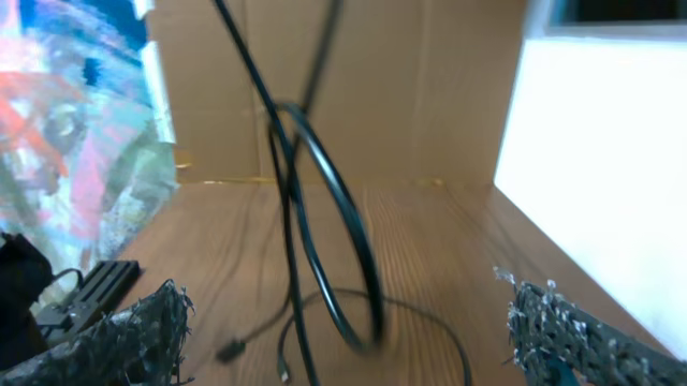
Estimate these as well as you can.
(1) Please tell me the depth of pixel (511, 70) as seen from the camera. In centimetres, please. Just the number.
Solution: 79.0
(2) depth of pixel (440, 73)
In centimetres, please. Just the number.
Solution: 79.1
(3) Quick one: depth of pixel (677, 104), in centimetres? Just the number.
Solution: 43.5
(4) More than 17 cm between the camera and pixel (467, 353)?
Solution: yes
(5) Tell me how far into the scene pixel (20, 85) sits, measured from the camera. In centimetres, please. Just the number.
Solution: 79.1
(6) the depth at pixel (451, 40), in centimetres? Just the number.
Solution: 76.2
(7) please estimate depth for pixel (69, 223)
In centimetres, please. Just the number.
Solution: 94.5
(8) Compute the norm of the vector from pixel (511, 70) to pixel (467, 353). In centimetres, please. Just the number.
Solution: 64.1
